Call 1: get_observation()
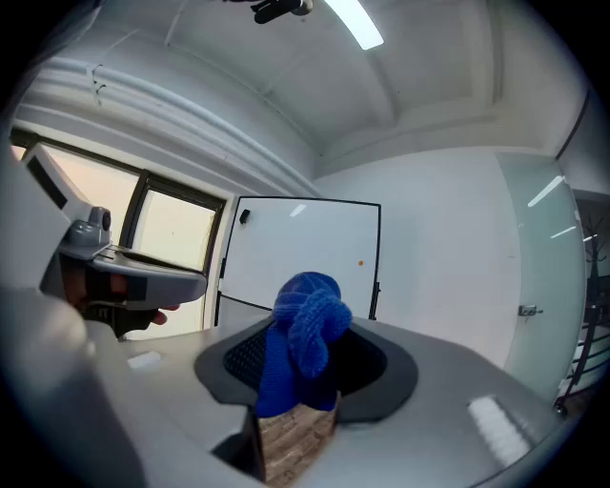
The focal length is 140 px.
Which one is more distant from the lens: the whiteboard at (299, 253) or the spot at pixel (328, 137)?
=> The spot at pixel (328, 137)
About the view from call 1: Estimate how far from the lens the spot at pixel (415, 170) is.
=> 118cm
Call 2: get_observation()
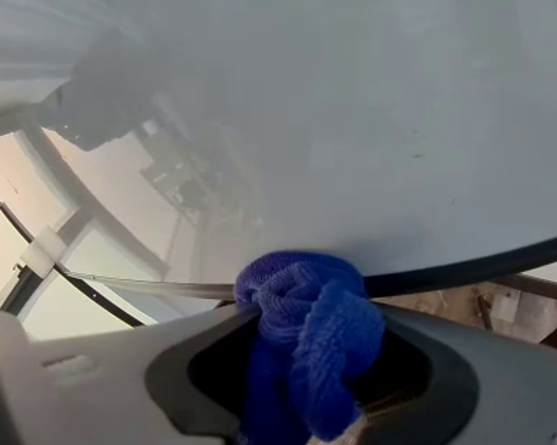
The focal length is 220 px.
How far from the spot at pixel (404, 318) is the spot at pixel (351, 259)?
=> 4cm
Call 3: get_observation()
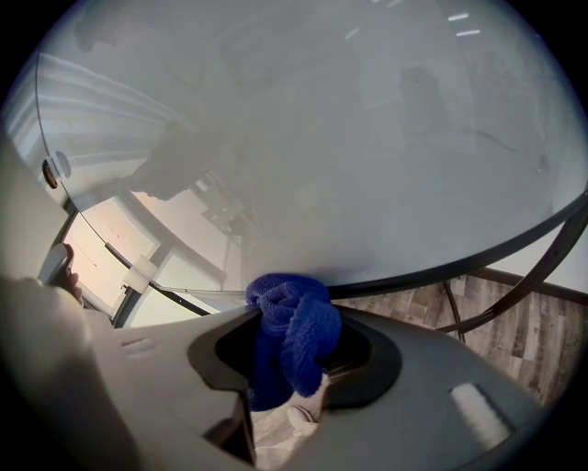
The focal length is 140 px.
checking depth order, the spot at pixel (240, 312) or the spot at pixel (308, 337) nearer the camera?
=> The spot at pixel (308, 337)
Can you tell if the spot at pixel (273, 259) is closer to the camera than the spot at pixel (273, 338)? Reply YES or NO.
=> NO
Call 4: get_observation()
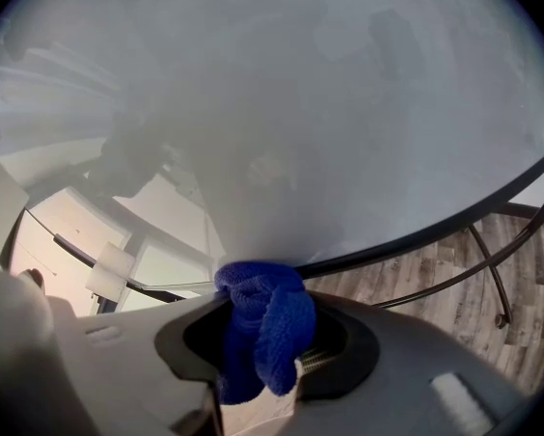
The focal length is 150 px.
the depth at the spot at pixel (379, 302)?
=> 61cm
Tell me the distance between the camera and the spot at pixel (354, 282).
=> 76cm
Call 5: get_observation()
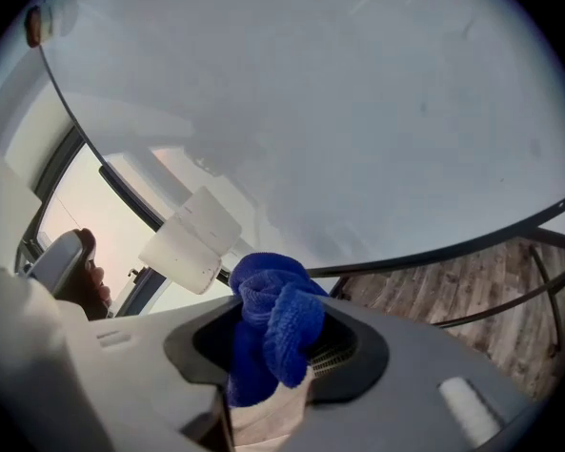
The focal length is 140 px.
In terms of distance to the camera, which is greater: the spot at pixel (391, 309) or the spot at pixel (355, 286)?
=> The spot at pixel (355, 286)
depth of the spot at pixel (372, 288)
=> 86cm
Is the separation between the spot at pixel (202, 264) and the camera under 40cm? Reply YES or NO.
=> YES
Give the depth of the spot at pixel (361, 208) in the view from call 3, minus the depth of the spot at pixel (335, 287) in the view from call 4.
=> -75cm
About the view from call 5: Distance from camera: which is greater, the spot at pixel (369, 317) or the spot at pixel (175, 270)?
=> The spot at pixel (175, 270)
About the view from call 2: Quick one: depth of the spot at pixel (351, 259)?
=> 10cm
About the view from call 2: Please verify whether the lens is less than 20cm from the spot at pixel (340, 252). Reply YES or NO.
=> YES
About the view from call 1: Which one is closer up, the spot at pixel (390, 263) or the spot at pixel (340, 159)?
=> The spot at pixel (390, 263)
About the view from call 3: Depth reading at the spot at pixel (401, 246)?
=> 7cm
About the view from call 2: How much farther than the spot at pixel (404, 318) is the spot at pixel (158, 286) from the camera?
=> 15cm
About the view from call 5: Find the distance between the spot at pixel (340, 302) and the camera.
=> 9cm
